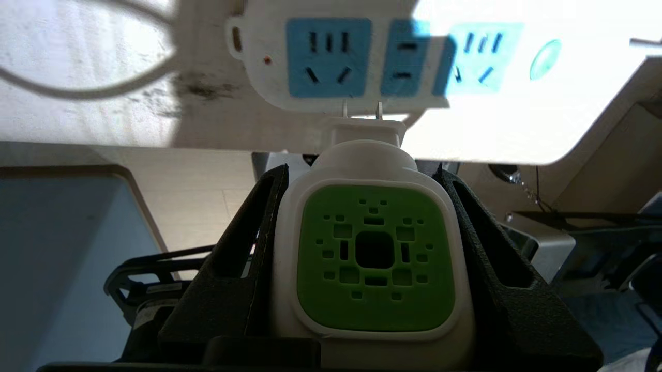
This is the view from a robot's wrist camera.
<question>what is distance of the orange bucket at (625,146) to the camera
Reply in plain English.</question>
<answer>I can't spot any orange bucket.</answer>
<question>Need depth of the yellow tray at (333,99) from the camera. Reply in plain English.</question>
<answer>This image doesn't seem to have a yellow tray in it.</answer>
<question>Locate the power strip with one point.</question>
<answer>(362,57)</answer>
